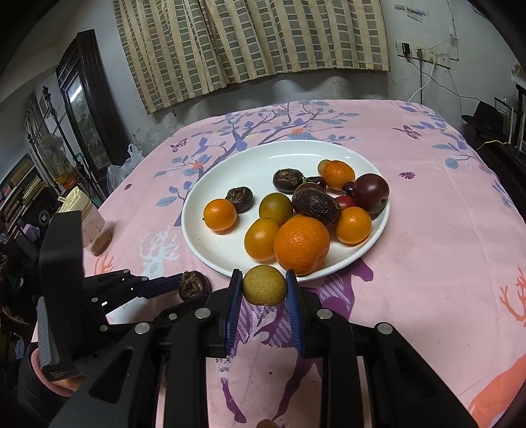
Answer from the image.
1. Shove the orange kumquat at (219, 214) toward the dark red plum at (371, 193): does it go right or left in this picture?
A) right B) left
A)
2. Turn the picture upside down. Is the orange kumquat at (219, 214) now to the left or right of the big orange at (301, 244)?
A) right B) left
A)
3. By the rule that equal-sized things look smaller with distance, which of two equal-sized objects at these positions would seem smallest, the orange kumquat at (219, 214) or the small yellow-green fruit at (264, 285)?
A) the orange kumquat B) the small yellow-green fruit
A)
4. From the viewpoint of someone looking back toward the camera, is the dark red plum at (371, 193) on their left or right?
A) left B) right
A)
